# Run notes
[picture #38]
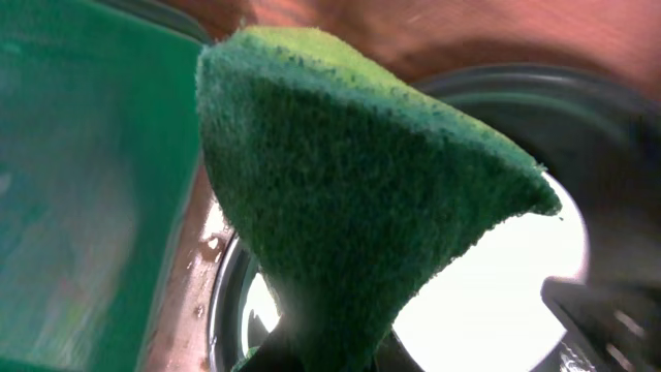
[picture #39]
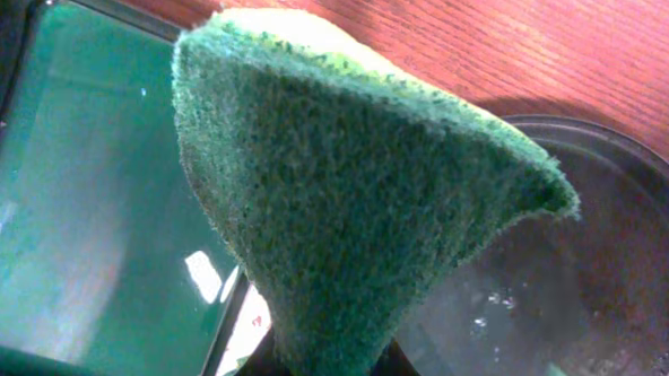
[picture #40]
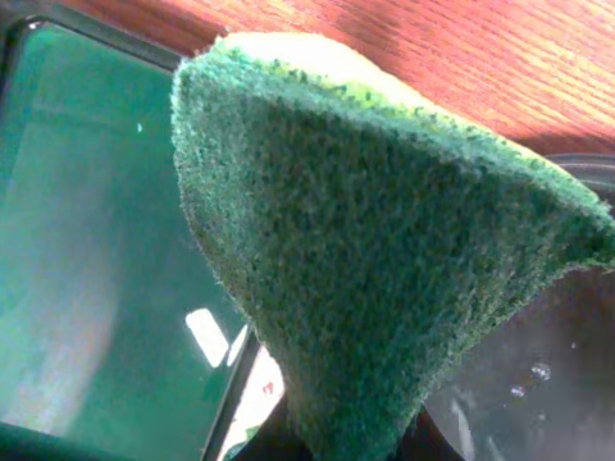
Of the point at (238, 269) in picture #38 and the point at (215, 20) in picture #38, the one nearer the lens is the point at (215, 20) in picture #38.
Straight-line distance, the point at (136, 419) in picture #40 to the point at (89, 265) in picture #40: 10.5 cm.
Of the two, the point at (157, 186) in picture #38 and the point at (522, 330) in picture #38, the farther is the point at (522, 330) in picture #38.
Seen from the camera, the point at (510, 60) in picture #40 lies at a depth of 24.8 cm.
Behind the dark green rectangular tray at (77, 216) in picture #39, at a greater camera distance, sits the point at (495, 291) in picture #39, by 4.5 cm.
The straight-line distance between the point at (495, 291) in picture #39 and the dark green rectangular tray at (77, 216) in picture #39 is 31.1 cm.
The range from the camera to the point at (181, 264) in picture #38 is 21.3 cm.
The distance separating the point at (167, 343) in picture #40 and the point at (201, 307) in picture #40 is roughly 3.2 cm.
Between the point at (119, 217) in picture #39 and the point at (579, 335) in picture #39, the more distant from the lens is the point at (579, 335) in picture #39.
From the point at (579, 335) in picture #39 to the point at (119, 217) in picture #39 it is 37.0 cm.
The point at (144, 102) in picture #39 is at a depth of 23.9 cm.
